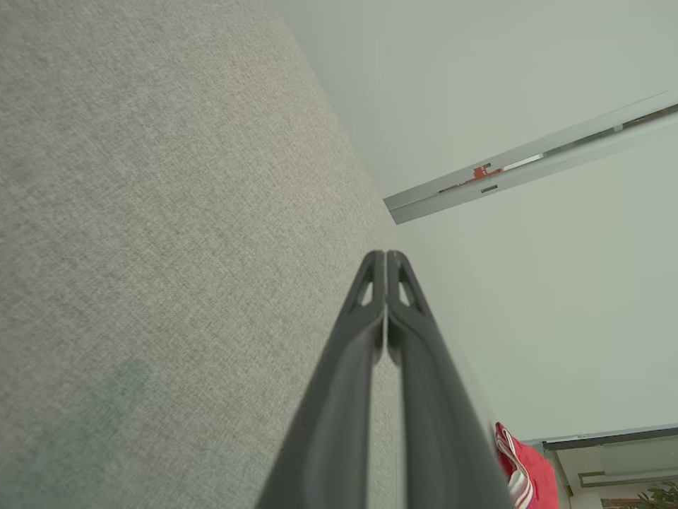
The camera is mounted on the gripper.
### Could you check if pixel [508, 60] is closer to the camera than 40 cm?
no

